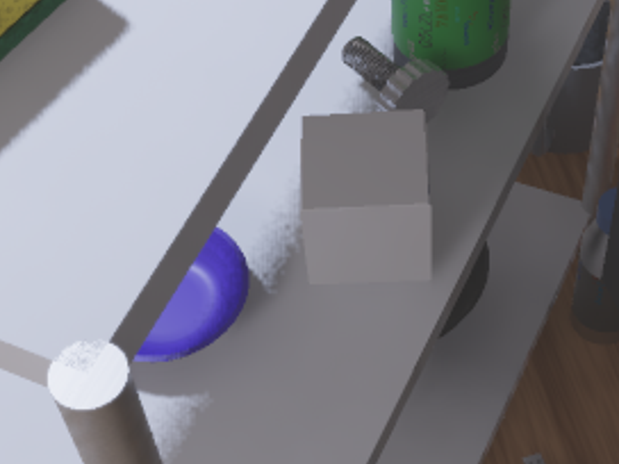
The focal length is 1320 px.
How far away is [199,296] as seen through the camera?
1.995 feet

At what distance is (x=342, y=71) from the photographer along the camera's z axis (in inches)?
27.34

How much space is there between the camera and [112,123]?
0.329m

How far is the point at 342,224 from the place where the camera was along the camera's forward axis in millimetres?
575

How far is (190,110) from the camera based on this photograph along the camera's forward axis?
0.330m

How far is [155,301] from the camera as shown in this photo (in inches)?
12.04

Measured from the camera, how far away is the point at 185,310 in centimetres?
60.4
